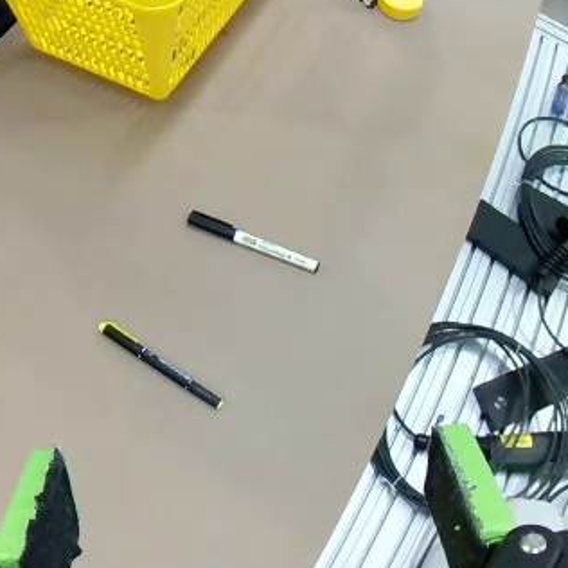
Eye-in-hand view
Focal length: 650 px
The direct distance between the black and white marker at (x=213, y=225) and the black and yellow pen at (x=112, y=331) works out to 14.4 centimeters.
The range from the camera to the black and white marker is 64.2 centimeters.
